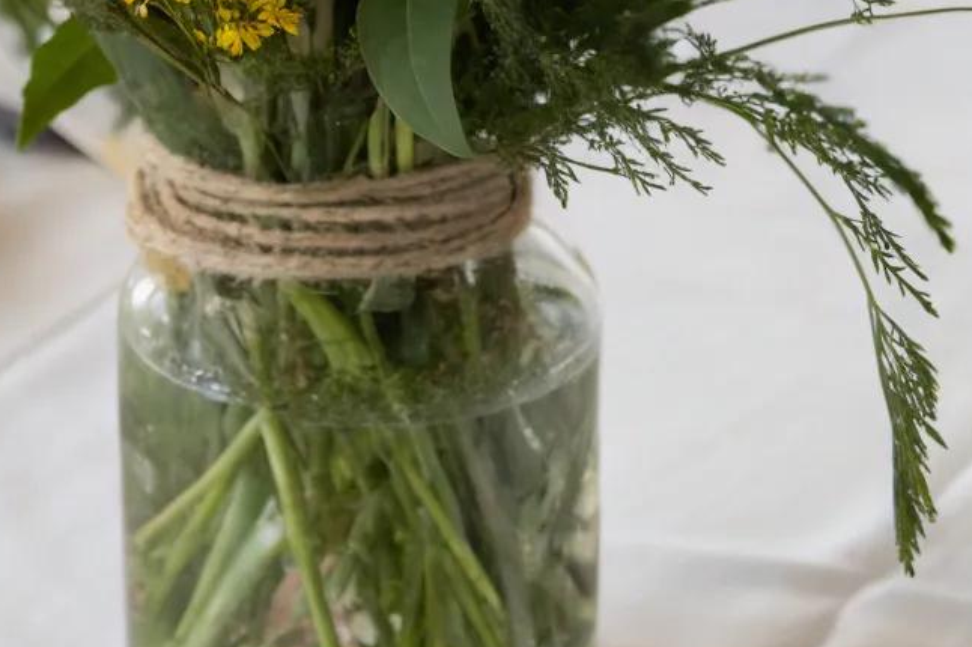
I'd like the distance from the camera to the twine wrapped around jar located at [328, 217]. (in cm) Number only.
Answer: 81.5
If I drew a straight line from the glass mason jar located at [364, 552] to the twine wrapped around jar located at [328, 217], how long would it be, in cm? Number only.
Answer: 7.7
